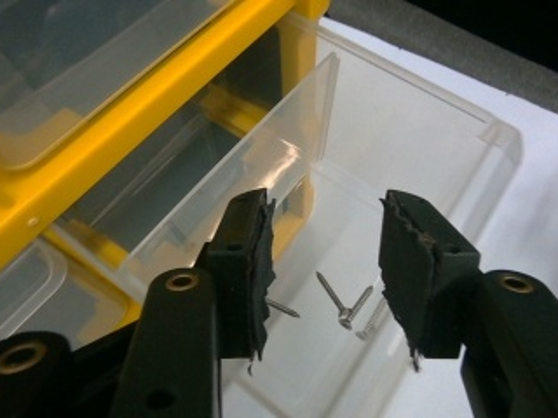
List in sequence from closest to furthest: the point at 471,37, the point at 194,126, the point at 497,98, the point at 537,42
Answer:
the point at 194,126
the point at 497,98
the point at 537,42
the point at 471,37

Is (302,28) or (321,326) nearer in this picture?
(302,28)

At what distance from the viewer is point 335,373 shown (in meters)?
0.273

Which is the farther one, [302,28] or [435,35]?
[435,35]

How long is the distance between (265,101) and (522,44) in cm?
128.3

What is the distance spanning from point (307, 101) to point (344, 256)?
0.186 meters

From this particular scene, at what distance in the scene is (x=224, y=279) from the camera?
7.7cm

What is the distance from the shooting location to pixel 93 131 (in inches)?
4.23

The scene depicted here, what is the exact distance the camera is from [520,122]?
371 millimetres

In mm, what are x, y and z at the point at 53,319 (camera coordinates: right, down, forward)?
(-82, 40, 139)

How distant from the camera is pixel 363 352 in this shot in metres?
0.279

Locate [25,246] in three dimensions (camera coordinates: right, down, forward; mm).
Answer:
(-68, 10, 104)

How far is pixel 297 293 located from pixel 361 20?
1251mm

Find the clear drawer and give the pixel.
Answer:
[408,138]

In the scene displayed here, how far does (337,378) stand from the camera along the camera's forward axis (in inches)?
10.68

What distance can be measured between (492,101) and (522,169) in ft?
0.276

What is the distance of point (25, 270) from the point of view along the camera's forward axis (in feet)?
0.350

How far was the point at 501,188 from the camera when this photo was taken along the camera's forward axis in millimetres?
337
